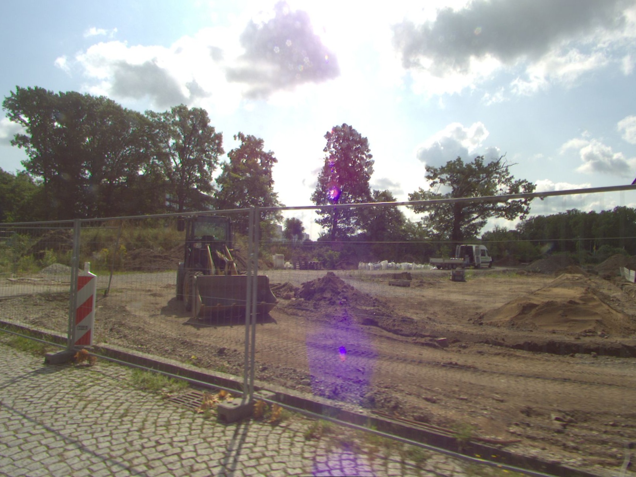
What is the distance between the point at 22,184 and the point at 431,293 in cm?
8320

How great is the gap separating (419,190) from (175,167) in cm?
4237

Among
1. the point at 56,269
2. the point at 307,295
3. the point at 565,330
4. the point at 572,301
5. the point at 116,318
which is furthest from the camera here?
the point at 56,269

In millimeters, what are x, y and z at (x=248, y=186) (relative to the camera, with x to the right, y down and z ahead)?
(-11007, -8027, 63145)

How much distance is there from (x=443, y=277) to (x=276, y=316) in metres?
26.2

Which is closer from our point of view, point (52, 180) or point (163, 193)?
point (52, 180)

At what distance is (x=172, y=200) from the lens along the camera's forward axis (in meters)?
69.6

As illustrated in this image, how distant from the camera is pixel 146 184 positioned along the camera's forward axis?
242 ft

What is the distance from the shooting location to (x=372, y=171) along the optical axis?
6485cm

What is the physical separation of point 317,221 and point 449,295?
4885cm

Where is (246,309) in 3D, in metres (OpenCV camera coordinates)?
(-1.69, 1.61, 9.30)

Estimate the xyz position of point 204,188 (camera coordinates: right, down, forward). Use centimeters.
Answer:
(-1868, -796, 6576)

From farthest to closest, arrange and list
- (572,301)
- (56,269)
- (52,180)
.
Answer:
(52,180) → (56,269) → (572,301)

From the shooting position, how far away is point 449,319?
39.6ft

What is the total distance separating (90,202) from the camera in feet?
242

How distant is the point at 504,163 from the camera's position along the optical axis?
5733cm

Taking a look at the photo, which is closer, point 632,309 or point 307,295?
point 307,295

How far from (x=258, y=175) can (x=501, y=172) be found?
39068 millimetres

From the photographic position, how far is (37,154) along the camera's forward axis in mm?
69942

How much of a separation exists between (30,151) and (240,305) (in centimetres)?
8354

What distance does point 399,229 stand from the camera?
2100 inches

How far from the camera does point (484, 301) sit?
58.0 ft

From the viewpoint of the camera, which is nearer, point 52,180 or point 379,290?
point 379,290
